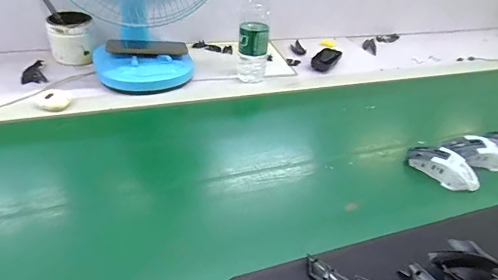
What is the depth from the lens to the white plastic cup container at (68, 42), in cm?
76.8
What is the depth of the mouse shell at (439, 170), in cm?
60.1
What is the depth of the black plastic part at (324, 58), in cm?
88.0
